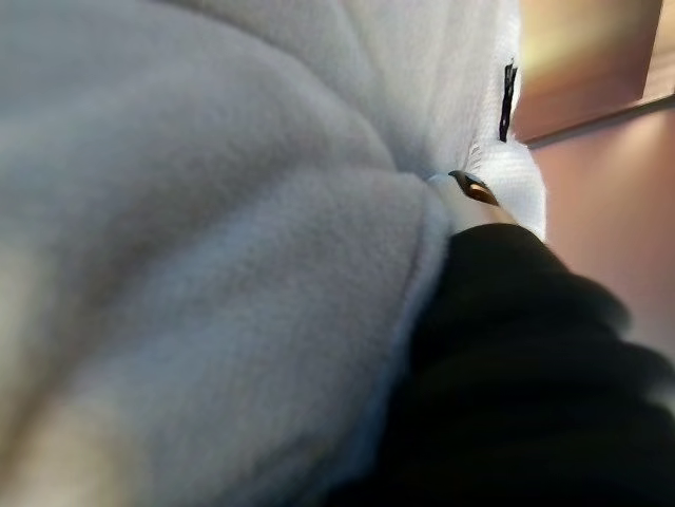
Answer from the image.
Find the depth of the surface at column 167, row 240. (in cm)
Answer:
4.9 cm, roughly.
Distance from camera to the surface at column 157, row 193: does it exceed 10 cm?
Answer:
no
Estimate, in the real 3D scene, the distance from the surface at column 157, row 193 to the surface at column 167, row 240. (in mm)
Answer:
roughly 7 mm
